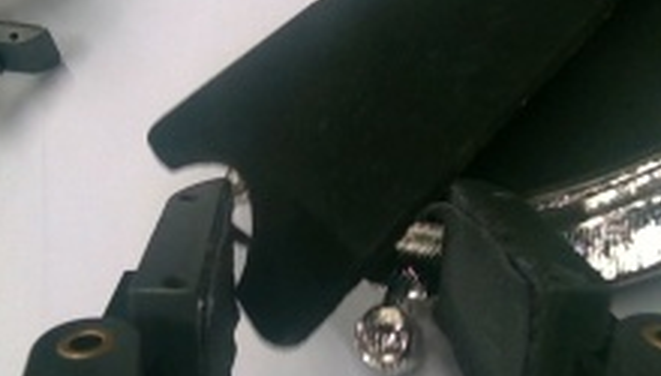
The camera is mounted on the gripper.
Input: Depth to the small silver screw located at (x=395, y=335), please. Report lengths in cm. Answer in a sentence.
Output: The small silver screw located at (x=395, y=335) lies at roughly 10 cm from the camera.
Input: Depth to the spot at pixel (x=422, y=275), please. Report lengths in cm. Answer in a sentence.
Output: The spot at pixel (x=422, y=275) lies at roughly 10 cm from the camera.
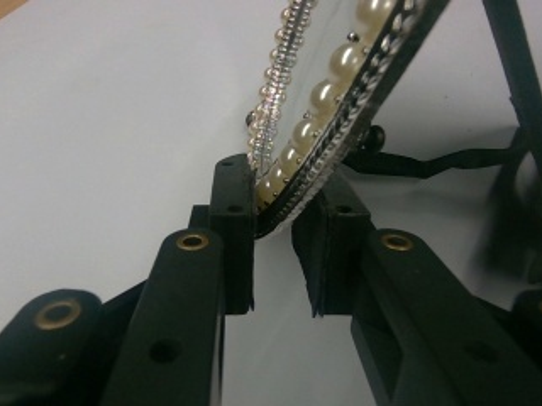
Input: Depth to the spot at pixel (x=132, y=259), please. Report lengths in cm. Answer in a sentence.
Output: The spot at pixel (x=132, y=259) lies at roughly 15 cm from the camera.
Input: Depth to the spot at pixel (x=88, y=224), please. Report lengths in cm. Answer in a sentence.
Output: The spot at pixel (x=88, y=224) lies at roughly 17 cm from the camera.
